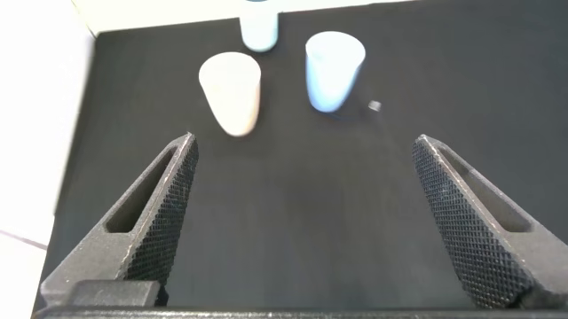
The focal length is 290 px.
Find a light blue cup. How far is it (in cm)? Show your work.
Position in the image: (334, 49)
Edges: (335, 32), (336, 109)
Span in pixels = √((336 - 335)² + (109 - 32)²) = 77 px
Physical span ≈ 11.1 cm
Depth = focal length × physical span / span in pixels = 290 × 11.1 / 77 = 41.8 cm
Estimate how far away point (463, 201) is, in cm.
8.6
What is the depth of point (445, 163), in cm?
9.9
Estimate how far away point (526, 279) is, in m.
0.064
